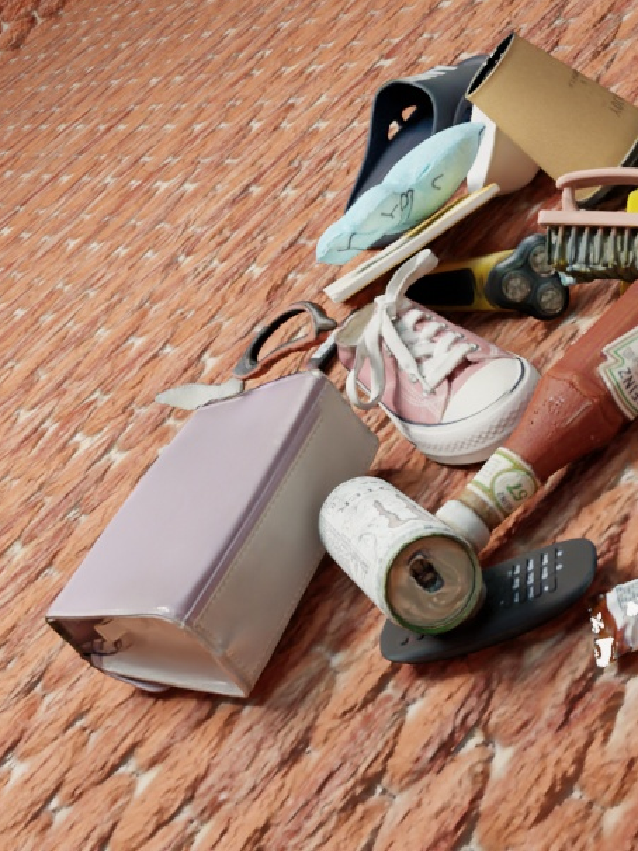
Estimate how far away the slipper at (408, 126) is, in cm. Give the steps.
Opposite edges: (483, 54), (348, 208)
Real span parallel to the image plane ≈ 18.9 cm
Apparent span = sqrt((483 - 348)^2 + (208 - 54)^2) = 205 px
Focal length ≈ 1290 px
Distance from the camera = focal length * real span / apparent span = 1290 * 18.9 / 205 = 118.9 cm
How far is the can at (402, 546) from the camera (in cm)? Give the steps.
Opposite edges: (336, 487), (468, 619)
Real span parallel to the image plane ≈ 10.6 cm
Apparent span = sqrt((468 - 336)^2 + (619 - 487)^2) = 187 px
Distance from the camera = focal length * real span / apparent span = 1290 * 10.6 / 187 = 73.1 cm
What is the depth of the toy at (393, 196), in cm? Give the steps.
Opposite edges: (332, 264), (483, 124)
Real span parallel to the image plane ≈ 16.7 cm
Apparent span = sqrt((483 - 332)^2 + (264 - 124)^2) = 206 px
Distance from the camera = focal length * real span / apparent span = 1290 * 16.7 / 206 = 104.6 cm
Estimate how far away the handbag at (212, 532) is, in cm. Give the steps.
Opposite edges: (323, 373), (110, 675)
Real span parallel to the image plane ≈ 23.9 cm
Apparent span = sqrt((323 - 110)^2 + (675 - 373)^2) = 370 px
Distance from the camera = focal length * real span / apparent span = 1290 * 23.9 / 370 = 83.3 cm
